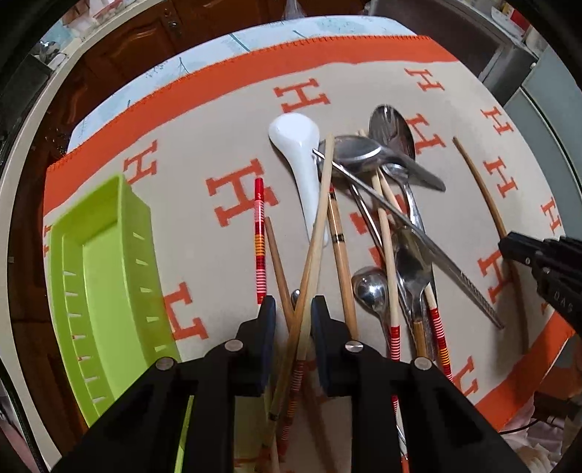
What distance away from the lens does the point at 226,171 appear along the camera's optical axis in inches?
6.90

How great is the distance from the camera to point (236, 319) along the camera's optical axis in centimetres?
14.7

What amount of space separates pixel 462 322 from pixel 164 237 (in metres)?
0.25

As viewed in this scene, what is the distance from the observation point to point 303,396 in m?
0.13

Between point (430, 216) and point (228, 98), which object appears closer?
point (430, 216)

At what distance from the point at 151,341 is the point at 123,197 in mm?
101

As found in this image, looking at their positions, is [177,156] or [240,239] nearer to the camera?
[240,239]

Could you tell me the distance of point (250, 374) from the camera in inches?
2.55

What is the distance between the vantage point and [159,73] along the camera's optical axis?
241mm

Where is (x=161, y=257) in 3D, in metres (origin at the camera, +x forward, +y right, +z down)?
(0.161, -0.105, 0.016)

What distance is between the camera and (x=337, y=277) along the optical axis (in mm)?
150

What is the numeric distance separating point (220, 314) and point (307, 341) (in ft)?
0.21

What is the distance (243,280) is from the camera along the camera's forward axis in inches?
6.04

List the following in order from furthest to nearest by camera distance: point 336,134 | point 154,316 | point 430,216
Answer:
point 336,134 → point 430,216 → point 154,316

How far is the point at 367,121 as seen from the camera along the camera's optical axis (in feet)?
0.59

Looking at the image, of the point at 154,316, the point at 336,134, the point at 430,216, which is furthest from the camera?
the point at 336,134

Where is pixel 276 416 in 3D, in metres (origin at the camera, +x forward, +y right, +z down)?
(0.116, -0.009, 0.120)

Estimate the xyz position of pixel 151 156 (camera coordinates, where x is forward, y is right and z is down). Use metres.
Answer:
(0.187, -0.139, -0.082)

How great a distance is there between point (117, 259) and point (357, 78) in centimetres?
30.4

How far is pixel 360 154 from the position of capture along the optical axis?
0.489 ft

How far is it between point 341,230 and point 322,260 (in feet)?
0.08

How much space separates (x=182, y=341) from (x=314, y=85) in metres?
0.26

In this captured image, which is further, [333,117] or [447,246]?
[333,117]
